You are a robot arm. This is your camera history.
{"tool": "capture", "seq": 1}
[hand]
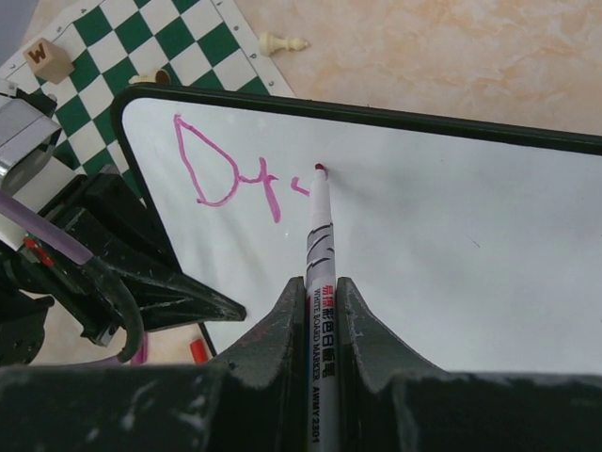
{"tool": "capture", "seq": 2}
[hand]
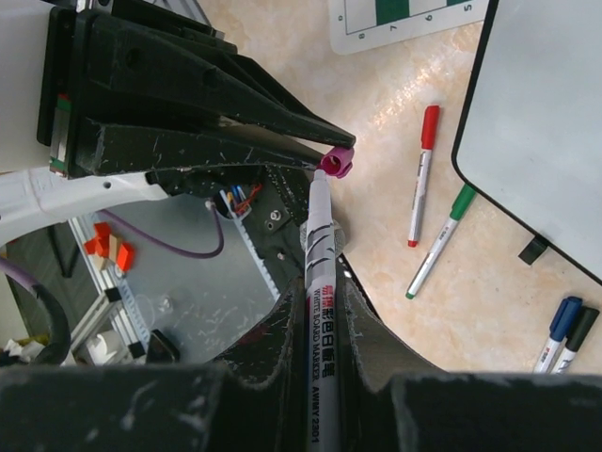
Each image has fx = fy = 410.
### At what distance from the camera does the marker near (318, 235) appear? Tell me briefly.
I'd say 144 mm.

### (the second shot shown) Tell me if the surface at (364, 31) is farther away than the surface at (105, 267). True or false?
False

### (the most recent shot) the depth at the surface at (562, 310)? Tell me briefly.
About 324 mm.

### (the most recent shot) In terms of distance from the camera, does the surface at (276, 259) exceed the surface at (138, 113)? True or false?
True

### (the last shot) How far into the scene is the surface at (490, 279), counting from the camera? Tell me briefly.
Looks like 372 mm.

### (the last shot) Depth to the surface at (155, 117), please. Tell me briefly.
Somewhere near 179 mm.

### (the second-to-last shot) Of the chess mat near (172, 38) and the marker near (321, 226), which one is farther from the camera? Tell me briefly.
The chess mat is farther.

